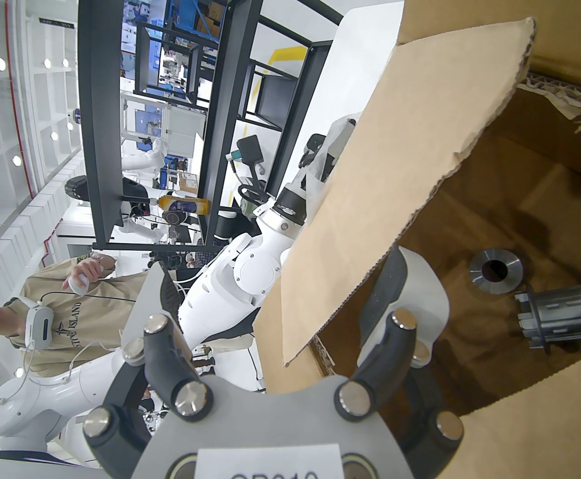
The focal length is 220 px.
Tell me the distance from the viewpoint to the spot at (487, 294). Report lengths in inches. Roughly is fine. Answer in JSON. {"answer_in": 8}
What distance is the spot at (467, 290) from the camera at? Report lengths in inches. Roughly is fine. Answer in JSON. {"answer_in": 9}
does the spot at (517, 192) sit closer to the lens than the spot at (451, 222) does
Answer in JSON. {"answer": true}
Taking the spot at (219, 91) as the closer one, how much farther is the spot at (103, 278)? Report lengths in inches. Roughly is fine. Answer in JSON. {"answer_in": 5}
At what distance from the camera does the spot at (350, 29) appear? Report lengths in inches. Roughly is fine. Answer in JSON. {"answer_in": 15}
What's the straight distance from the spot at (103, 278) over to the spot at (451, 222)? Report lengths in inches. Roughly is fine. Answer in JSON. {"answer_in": 43}
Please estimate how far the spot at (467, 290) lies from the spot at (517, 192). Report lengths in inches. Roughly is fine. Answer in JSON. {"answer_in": 4}
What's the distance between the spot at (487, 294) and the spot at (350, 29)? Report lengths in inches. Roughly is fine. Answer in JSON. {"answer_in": 20}
